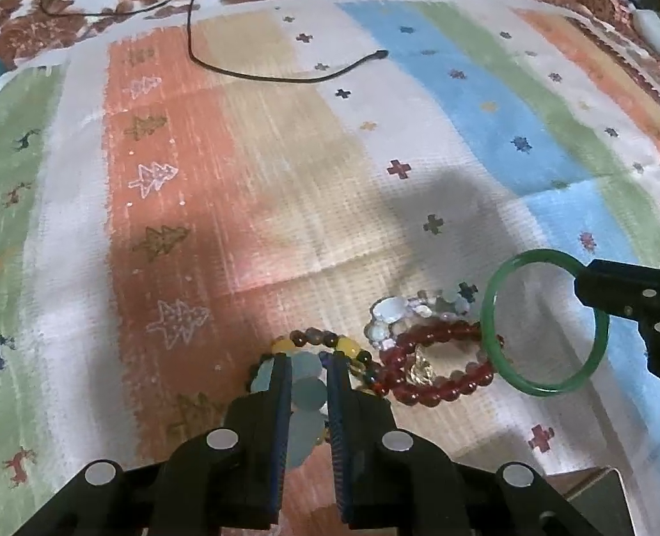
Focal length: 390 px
distance the point at (322, 230) and the point at (134, 97)
A: 43 cm B: 14 cm C: 25 cm
C
For this image, determine the depth of the point at (242, 4).
A: 45 cm B: 31 cm
A
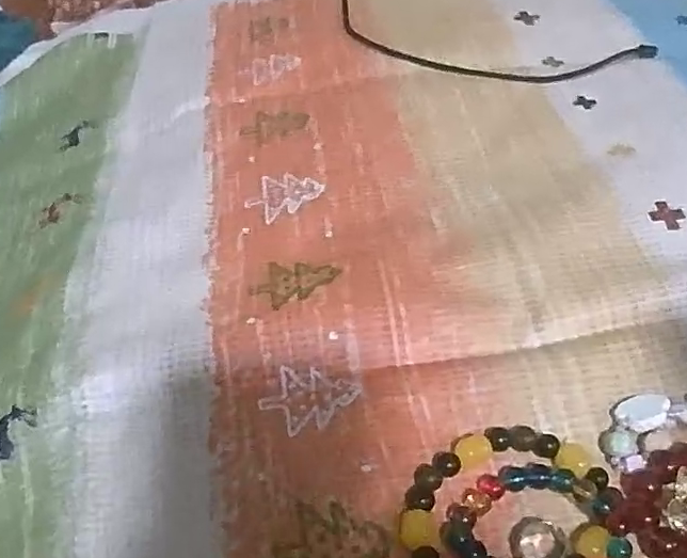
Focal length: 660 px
distance the point at (634, 512) and the point at (77, 286)
A: 96 cm B: 28 cm C: 52 cm
B
For this image, determine the depth of the point at (102, 101).
A: 45 cm B: 16 cm C: 26 cm
A
